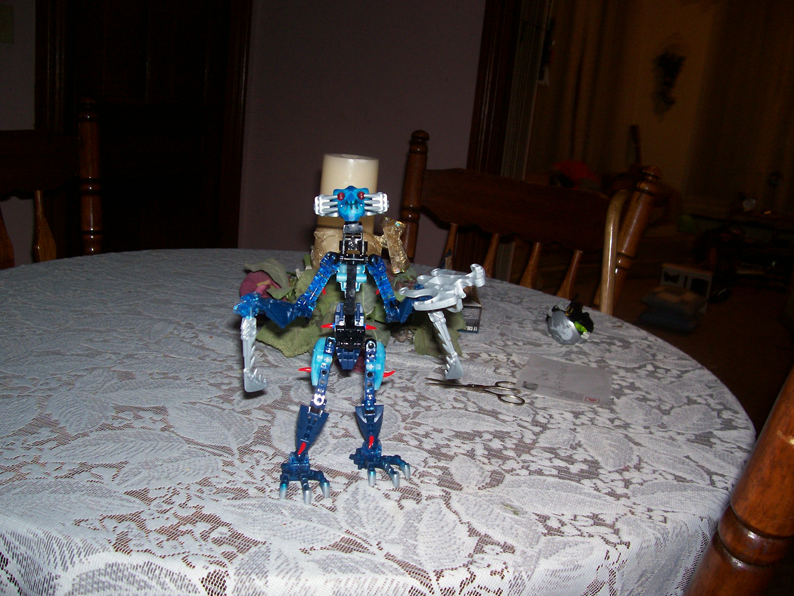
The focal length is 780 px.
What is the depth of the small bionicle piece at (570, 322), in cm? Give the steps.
Endpoints: (546, 322), (593, 322)
Physical span: about 6.7 cm
Apparent span = 593 - 546 = 47 px
Depth = focal length * physical span / apparent span = 780 * 6.7 / 47 = 111.2 cm
